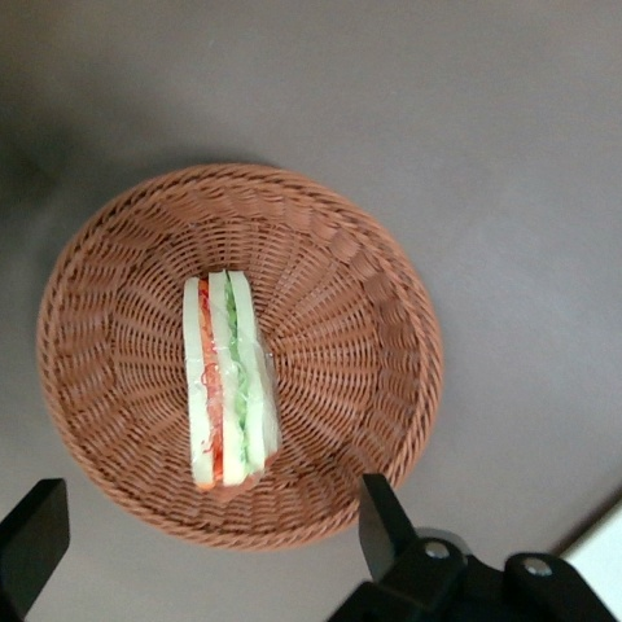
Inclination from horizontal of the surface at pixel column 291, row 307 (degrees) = 4°
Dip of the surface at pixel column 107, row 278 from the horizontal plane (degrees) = 59°
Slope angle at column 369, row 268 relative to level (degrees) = 66°
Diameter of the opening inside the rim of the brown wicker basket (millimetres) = 272 millimeters
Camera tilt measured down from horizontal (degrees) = 77°
